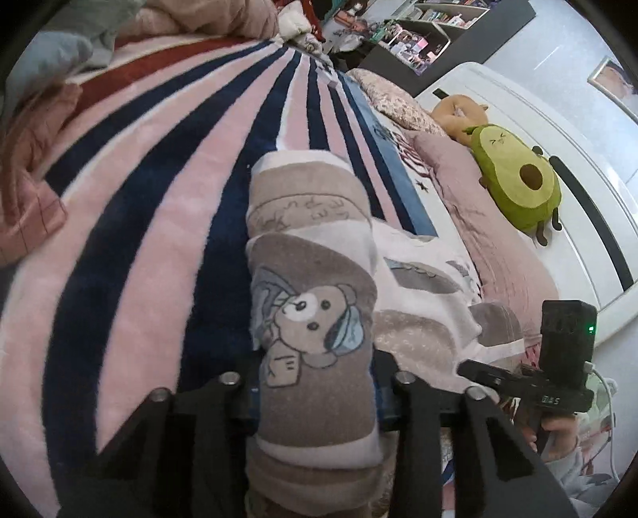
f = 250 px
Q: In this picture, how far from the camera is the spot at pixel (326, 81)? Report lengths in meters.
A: about 0.616 m
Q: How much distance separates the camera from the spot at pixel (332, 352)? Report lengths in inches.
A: about 3.0 in
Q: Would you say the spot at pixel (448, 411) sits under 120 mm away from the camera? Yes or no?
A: yes
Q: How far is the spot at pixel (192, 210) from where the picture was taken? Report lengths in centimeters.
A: about 13.4 cm
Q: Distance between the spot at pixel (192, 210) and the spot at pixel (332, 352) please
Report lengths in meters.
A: about 0.119 m
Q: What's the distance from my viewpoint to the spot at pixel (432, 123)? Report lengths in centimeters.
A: about 75.9 cm
